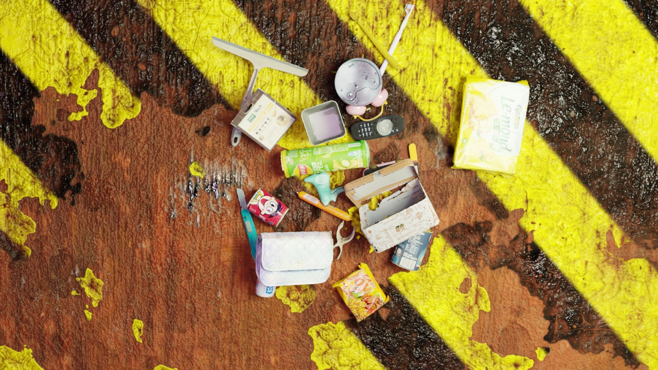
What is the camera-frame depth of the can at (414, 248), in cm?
120.8
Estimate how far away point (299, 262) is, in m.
1.157
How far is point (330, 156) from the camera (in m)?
1.159
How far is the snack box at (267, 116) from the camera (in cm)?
118.3
